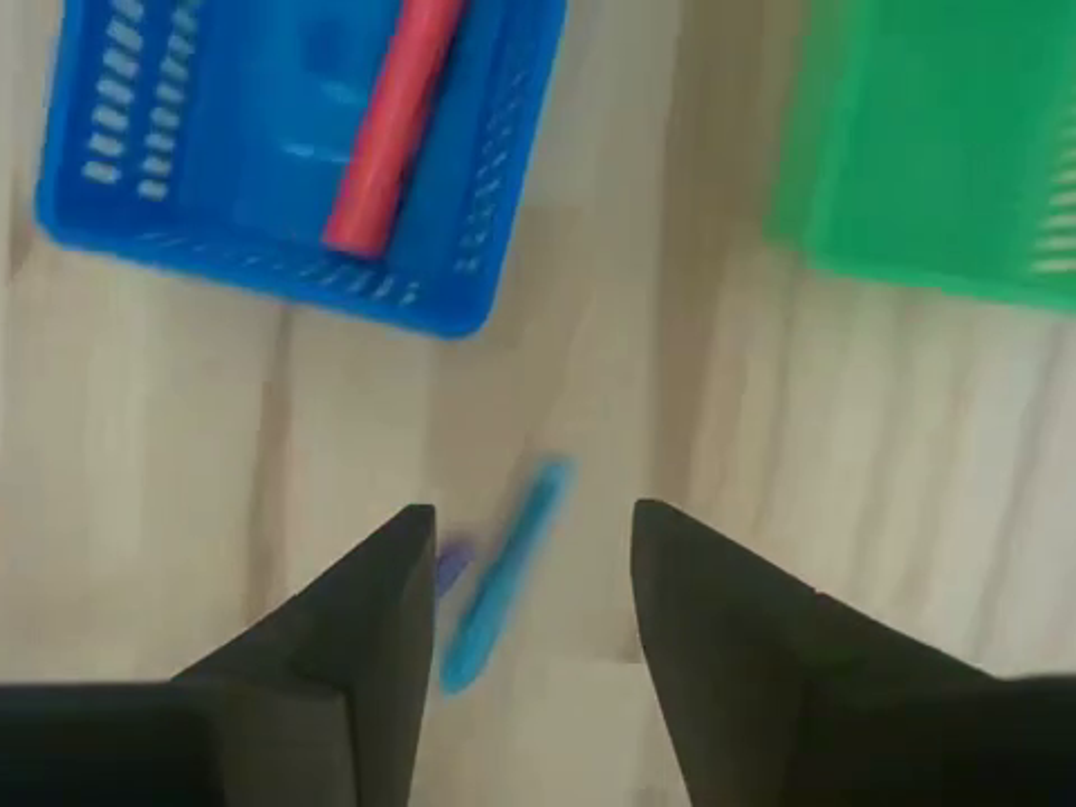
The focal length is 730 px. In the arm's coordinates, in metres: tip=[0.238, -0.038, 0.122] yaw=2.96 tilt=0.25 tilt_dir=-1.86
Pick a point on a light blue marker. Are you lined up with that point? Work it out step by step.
Light blue marker: pixel (505, 570)
Going straight down, the gripper lands at: (488, 418)
Offset right in the picture: about 0.005 m
Offset up in the picture: about -0.052 m
Picture right, in the arm's axes = (cos(yaw), sin(yaw)) = (cos(2.96), sin(2.96)) = (-0.984, 0.181)
Picture up, in the arm's axes = (-sin(yaw), cos(yaw)) = (-0.181, -0.984)
Move = offset right * picture right + offset up * picture up = 0.005 * (-0.984, 0.181) + (-0.052) * (-0.181, -0.984) = (0.004, 0.052) m
Target = tip + move = (0.238, -0.038) + (0.004, 0.052) = (0.242, 0.014) m
Length of the move = sqrt(0.004^2 + 0.052^2) = 0.052 m
Lined up (within 0.02 m)? 0.052 >= 0.02, so no
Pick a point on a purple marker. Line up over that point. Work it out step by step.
Purple marker: pixel (456, 559)
Going straight down, the gripper lands at: (488, 418)
Offset right in the picture: about -0.011 m
Offset up in the picture: about -0.049 m
Picture right, in the arm's axes = (cos(yaw), sin(yaw)) = (cos(2.96), sin(2.96)) = (-0.984, 0.181)
Picture up, in the arm's axes = (-sin(yaw), cos(yaw)) = (-0.181, -0.984)
Move = offset right * picture right + offset up * picture up = -0.011 * (-0.984, 0.181) + (-0.049) * (-0.181, -0.984) = (0.020, 0.046) m
Target = tip + move = (0.238, -0.038) + (0.020, 0.046) = (0.258, 0.008) m
Length of the move = sqrt(0.020^2 + 0.046^2) = 0.050 m
Lined up to begin with (within 0.02 m)? 0.050 >= 0.02, so no
